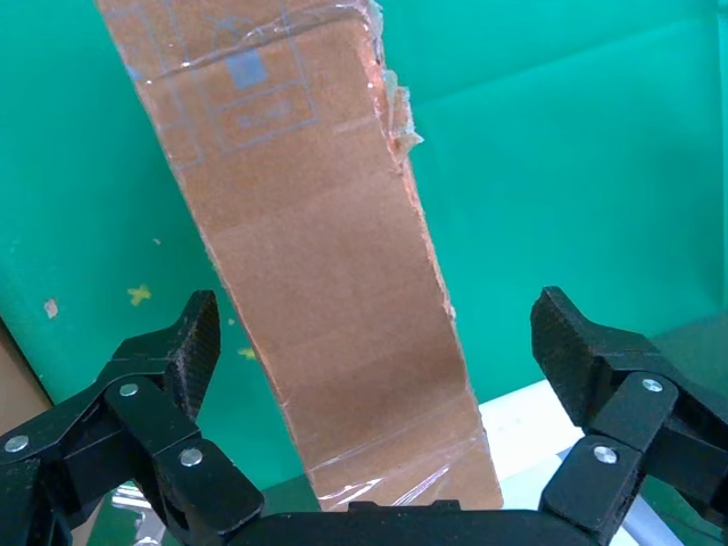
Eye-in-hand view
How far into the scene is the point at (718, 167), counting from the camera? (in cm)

It's 46.5 cm away.

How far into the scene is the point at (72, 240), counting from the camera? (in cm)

It's 36.4 cm away.

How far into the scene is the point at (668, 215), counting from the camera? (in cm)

It's 47.0 cm away.

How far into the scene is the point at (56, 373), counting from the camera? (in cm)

It's 40.0 cm away.

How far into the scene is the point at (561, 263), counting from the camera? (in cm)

It's 45.8 cm away.

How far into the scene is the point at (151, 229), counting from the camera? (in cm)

It's 37.4 cm away.

